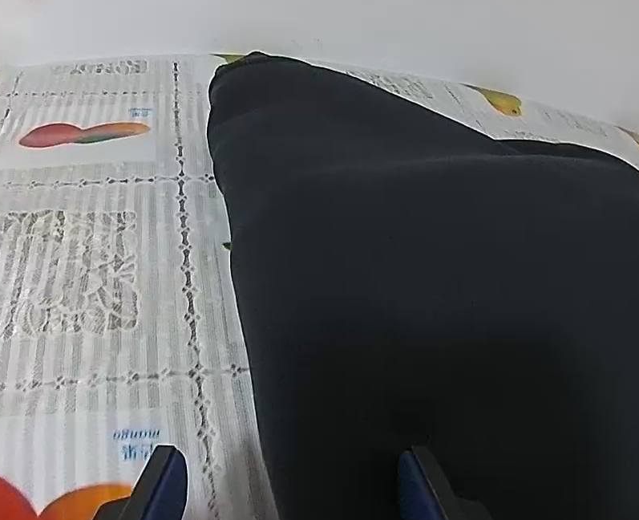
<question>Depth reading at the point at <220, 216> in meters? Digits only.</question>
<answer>0.24</answer>
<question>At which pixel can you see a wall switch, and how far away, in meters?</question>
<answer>Not visible</answer>
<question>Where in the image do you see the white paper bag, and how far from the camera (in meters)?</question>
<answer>Not in this picture</answer>
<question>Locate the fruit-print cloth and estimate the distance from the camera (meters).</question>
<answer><18, 295>, 0.18 m</answer>
